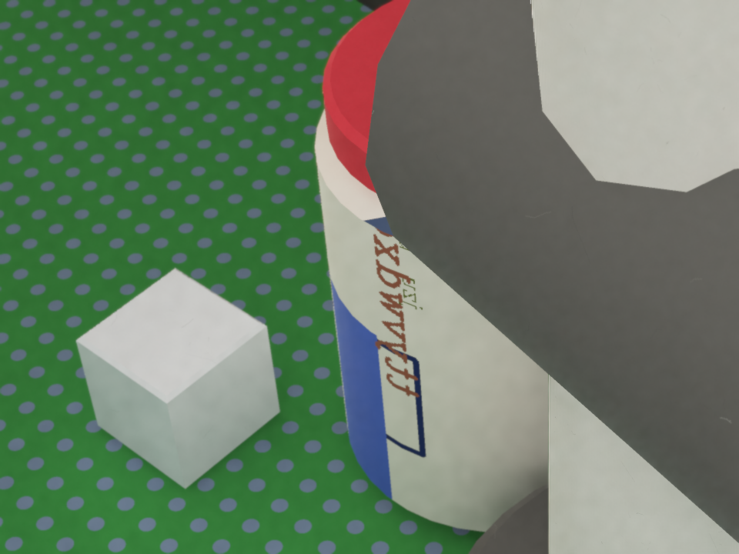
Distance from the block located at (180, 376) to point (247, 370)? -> 0.024 metres.
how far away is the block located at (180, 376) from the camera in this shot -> 0.483 metres.
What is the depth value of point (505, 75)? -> 0.299 metres.
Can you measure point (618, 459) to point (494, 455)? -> 0.129 metres.
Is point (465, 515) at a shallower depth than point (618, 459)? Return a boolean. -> False
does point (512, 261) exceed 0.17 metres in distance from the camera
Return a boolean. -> True
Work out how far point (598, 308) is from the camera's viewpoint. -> 0.287 metres.
